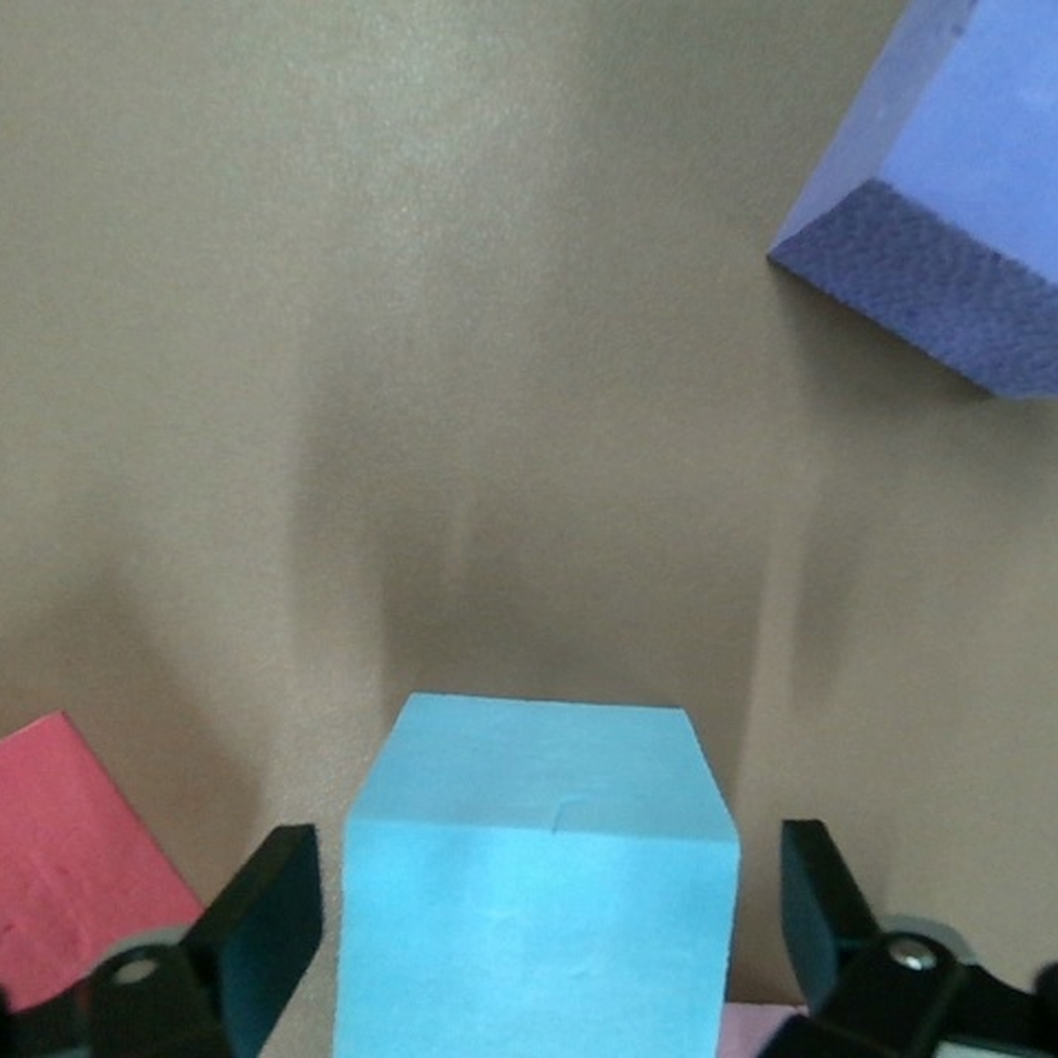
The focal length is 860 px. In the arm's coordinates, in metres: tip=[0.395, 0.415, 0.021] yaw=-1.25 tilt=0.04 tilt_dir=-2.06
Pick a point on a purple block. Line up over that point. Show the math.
Purple block: at (1054, 192)
Where the gripper would land: (550, 842)
Gap right in the picture ≈ 0.074 m
Gap up in the picture ≈ 0.112 m
Picture right, in the arm's axes = (cos(yaw), sin(yaw)) = (cos(-1.25), sin(-1.25)) = (0.315, -0.949)
Picture up, in the arm's axes = (-sin(yaw), cos(yaw)) = (0.949, 0.315)
Move = gap right * picture right + gap up * picture up = 0.074 * (0.315, -0.949) + 0.112 * (0.949, 0.315) = (0.130, -0.035) m
New position = tip + move = (0.395, 0.415) + (0.130, -0.035) = (0.525, 0.380) m
Length of the move = sqrt(0.130^2 + (-0.035)^2) = 0.135 m
Lined up to begin with (within 0.02 m)? 0.135 >= 0.02, so no
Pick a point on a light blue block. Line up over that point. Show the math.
Light blue block: at (541, 871)
Where the gripper would land: (550, 842)
Gap right in the picture ≈ 0.001 m
Gap up in the picture ≈ 0.018 m (measured in the arm's xy plane; from this camera angle, the point appears below the landing spot)
Picture right, in the arm's axes = (cos(yaw), sin(yaw)) = (cos(-1.25), sin(-1.25)) = (0.315, -0.949)
Picture up, in the arm's axes = (-sin(yaw), cos(yaw)) = (0.949, 0.315)
Move = gap right * picture right + gap up * picture up = 0.001 * (0.315, -0.949) + 0.018 * (0.949, 0.315) = (0.017, 0.005) m
New position = tip + move = (0.395, 0.415) + (0.017, 0.005) = (0.412, 0.420) m
Length of the move = sqrt(0.017^2 + 0.005^2) = 0.018 m
Lined up to begin with (within 0.02 m)? 0.018 < 0.02, so yes
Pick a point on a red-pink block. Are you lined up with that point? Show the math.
Red-pink block: at (31, 865)
Where the gripper would land: (550, 842)
Gap right in the picture ≈ -0.092 m
Gap up in the picture ≈ 0.002 m
Picture right, in the arm's axes = (cos(yaw), sin(yaw)) = (cos(-1.25), sin(-1.25)) = (0.315, -0.949)
Picture up, in the arm's axes = (-sin(yaw), cos(yaw)) = (0.949, 0.315)
Move = gap right * picture right + gap up * picture up = -0.092 * (0.315, -0.949) + 0.002 * (0.949, 0.315) = (-0.027, 0.088) m
New position = tip + move = (0.395, 0.415) + (-0.027, 0.088) = (0.368, 0.503) m
Length of the move = sqrt((-0.027)^2 + 0.088^2) = 0.092 m
Lined up (within 0.02 m)? 0.092 >= 0.02, so no
